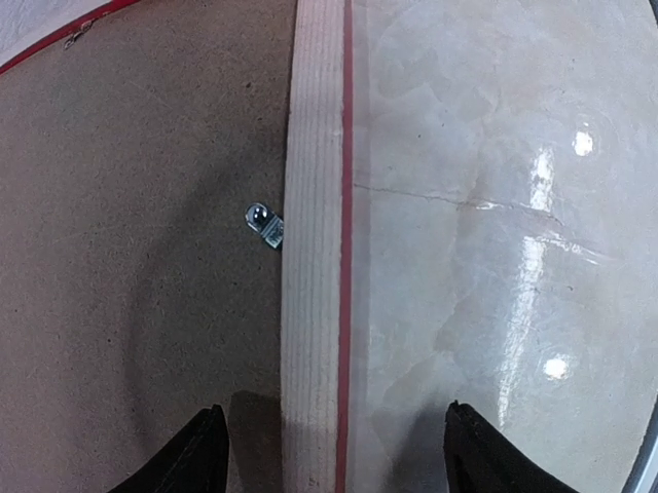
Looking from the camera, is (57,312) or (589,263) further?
(57,312)

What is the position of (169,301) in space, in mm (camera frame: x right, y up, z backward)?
(-57, -19, -119)

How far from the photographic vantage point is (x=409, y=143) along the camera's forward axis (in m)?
0.112

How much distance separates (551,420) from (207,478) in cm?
10.4

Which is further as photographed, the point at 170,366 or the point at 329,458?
the point at 170,366

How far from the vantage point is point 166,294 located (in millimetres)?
120

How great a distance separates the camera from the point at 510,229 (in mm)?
103

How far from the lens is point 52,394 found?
12.4cm

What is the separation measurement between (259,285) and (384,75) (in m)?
0.083

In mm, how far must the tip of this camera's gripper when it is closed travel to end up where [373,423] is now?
16

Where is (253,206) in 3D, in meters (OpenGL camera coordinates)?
(-0.025, 0.013, -0.116)

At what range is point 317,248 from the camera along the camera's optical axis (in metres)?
0.108

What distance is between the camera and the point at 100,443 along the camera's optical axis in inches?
4.63

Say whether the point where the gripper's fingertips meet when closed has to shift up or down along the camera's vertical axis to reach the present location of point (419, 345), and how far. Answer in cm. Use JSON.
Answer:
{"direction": "up", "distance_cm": 2.1}

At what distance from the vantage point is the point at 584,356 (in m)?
0.093

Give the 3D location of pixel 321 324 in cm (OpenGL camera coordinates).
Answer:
(-0.2, -2.2, -10.1)

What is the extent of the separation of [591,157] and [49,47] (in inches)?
11.31

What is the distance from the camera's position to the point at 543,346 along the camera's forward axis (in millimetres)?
96

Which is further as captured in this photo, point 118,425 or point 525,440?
point 118,425

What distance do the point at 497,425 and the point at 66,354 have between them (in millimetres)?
171

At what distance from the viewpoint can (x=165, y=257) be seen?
122 mm

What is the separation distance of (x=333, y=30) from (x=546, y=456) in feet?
0.556

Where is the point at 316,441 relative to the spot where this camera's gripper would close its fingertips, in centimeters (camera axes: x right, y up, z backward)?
(-0.5, -0.6, -0.1)

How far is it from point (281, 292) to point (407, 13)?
0.113 metres

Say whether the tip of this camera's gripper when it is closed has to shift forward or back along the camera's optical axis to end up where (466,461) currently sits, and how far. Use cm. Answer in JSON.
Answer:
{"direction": "back", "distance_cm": 1.8}
